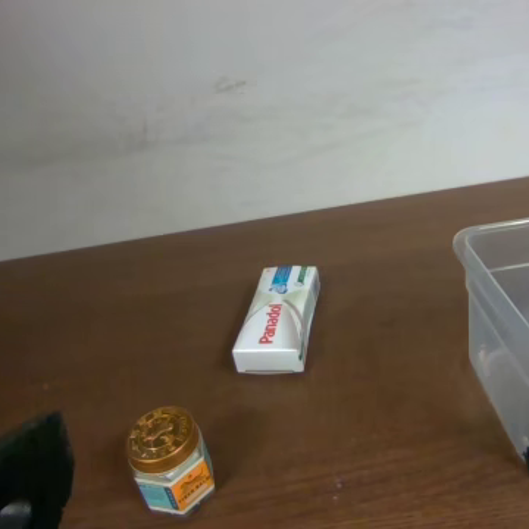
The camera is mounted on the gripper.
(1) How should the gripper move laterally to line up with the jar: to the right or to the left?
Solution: left
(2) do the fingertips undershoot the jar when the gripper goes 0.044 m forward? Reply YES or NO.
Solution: YES
